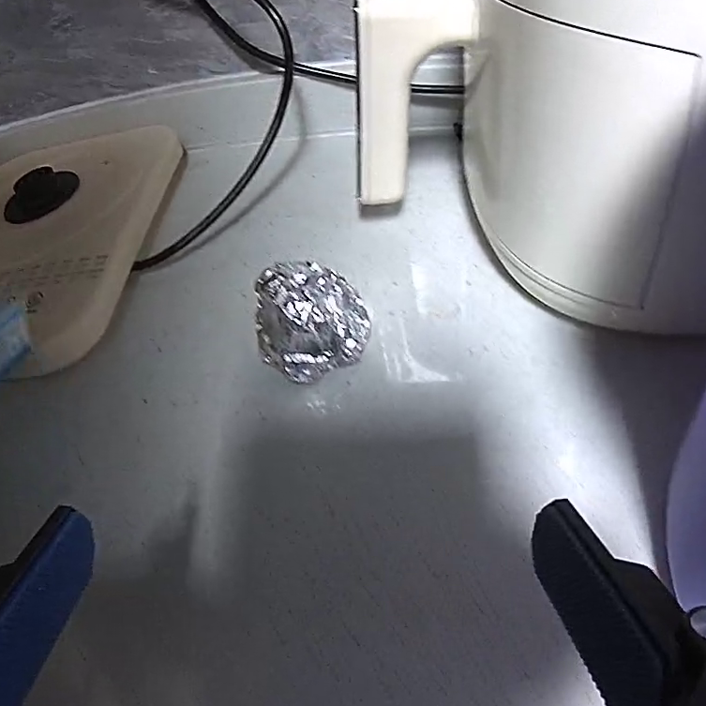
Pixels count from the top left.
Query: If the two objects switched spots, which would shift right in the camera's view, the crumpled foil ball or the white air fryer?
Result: The crumpled foil ball.
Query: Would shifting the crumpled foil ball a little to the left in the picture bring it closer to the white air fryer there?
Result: No.
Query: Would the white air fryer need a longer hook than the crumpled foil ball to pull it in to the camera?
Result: No.
